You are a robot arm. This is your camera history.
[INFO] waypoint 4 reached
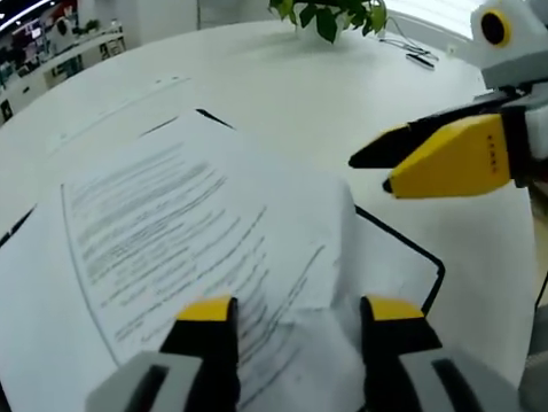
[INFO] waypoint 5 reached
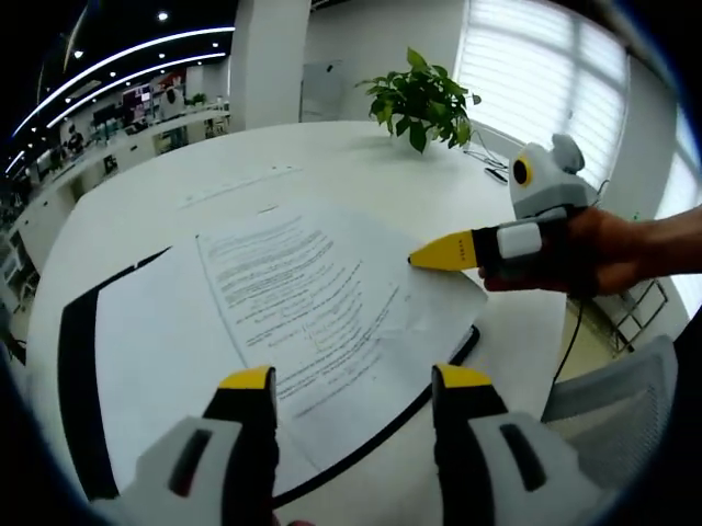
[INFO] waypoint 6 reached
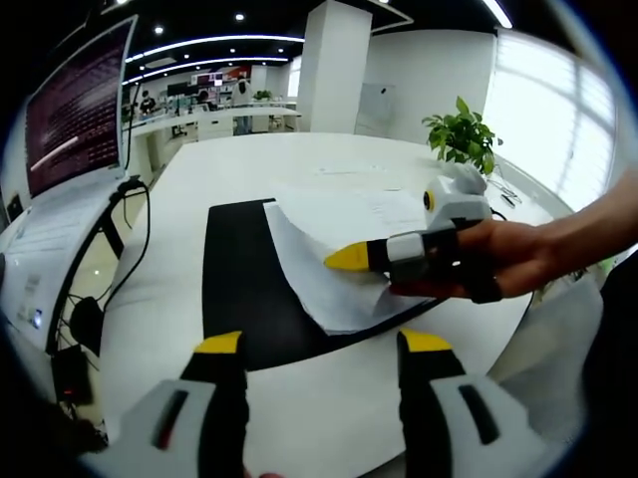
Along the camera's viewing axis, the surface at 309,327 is 21.7 centimeters out.
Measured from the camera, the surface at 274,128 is 449.0 centimeters away.
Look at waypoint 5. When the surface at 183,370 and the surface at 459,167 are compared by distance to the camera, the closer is the surface at 183,370.
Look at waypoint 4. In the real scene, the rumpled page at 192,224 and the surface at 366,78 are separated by 42.0 centimeters, point to point.
